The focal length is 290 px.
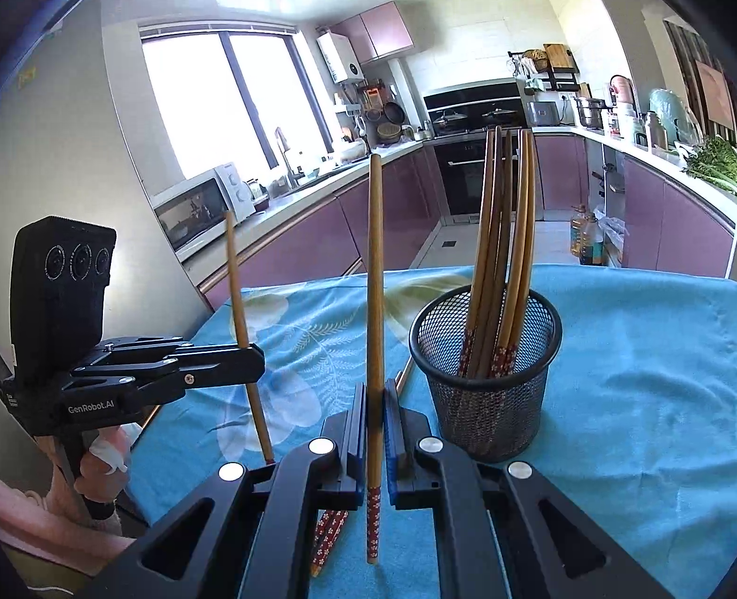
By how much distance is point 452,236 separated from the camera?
2233mm

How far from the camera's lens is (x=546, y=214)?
76.98 inches

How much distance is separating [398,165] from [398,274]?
5.270 ft

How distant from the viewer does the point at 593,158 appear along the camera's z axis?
1.243 m

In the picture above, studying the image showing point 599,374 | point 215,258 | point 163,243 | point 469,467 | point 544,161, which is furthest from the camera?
point 544,161

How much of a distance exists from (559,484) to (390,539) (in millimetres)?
118

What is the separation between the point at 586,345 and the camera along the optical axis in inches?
8.22

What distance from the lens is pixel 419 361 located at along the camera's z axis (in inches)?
5.75

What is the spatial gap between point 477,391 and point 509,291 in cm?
7.0

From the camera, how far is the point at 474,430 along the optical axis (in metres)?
0.151

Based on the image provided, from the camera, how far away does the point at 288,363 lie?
0.336m

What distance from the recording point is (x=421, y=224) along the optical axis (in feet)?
6.839

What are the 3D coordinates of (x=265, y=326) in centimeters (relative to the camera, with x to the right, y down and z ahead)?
(-16.0, 4.1, 42.9)

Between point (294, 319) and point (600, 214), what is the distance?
5.801 ft

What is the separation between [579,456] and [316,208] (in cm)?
108.3

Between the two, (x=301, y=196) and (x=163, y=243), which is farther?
(x=301, y=196)

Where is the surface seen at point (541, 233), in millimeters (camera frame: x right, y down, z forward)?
(1294, -514, 1850)

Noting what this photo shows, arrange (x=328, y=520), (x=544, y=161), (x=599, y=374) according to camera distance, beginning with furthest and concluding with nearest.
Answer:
(x=544, y=161)
(x=599, y=374)
(x=328, y=520)

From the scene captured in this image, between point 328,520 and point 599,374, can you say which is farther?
point 599,374

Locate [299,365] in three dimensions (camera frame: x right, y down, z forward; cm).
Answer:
(-8.1, 7.6, 32.4)

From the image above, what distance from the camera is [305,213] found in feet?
3.320

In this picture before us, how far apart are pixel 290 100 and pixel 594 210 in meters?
2.284

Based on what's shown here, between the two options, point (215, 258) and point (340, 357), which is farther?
point (215, 258)
